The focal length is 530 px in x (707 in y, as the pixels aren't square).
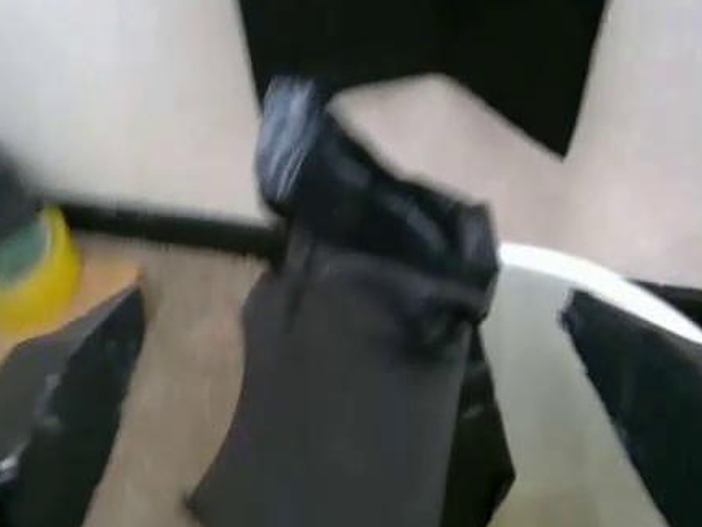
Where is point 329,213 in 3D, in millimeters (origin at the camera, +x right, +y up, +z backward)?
(-10, 16, -236)

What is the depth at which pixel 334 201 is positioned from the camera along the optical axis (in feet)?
0.78

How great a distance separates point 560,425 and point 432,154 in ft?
0.91

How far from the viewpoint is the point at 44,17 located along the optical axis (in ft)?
1.88

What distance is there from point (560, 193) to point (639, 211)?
7.2cm

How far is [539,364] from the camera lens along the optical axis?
0.32 metres

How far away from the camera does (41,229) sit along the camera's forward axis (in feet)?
2.05

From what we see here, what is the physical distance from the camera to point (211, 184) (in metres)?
0.65

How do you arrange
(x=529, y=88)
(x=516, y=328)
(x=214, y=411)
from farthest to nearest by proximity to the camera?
(x=214, y=411), (x=529, y=88), (x=516, y=328)

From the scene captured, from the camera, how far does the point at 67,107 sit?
25.26 inches

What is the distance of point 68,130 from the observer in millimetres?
663

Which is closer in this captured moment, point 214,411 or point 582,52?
point 582,52

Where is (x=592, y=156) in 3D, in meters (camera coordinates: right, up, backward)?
(0.221, 0.073, -0.514)

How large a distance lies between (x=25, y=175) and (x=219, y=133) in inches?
14.01

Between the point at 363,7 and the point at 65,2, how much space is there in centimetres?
34.0

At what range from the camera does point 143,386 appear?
613mm

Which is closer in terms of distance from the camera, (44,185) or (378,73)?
(378,73)

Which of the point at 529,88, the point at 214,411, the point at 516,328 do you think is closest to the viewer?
the point at 516,328

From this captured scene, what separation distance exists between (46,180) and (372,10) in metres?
0.54

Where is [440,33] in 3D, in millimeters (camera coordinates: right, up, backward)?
(74, 146, -466)

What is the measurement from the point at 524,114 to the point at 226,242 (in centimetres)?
40.5

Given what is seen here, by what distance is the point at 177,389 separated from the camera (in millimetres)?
604

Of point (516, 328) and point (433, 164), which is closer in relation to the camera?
point (516, 328)
